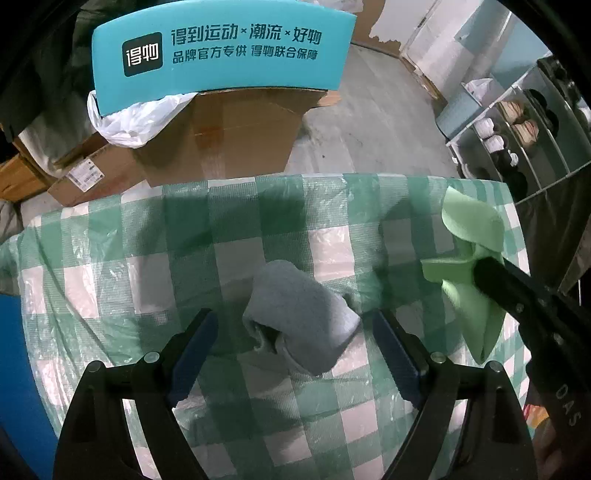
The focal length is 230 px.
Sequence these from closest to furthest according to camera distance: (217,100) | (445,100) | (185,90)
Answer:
(185,90)
(217,100)
(445,100)

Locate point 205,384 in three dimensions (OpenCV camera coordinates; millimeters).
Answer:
(-55, 85, 116)

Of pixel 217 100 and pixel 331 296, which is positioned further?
pixel 217 100

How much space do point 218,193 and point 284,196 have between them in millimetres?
40

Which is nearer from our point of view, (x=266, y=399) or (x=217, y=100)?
(x=266, y=399)

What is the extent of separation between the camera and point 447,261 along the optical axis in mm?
91

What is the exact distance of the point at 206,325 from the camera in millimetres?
96

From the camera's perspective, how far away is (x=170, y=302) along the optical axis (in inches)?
4.68

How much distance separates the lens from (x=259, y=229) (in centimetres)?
13.6

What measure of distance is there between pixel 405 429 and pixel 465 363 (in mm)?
96

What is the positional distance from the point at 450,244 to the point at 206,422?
0.821 feet

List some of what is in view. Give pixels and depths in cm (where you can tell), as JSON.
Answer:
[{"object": "teal box", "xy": [221, 47]}, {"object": "white plastic bag", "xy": [129, 122], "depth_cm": 19.5}, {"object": "green checked tablecloth", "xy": [184, 240], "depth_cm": 12.3}, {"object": "green cloth", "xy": [472, 236], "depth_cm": 8.8}, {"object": "rolled grey cloth", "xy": [301, 318], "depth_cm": 9.7}]

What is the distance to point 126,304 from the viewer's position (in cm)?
10.9

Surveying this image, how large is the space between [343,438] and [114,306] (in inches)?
7.41

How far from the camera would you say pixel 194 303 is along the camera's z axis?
0.123m

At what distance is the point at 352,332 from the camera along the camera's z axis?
106 mm

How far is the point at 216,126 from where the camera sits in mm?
306

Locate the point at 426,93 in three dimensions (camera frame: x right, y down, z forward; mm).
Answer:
(794, -935, 951)
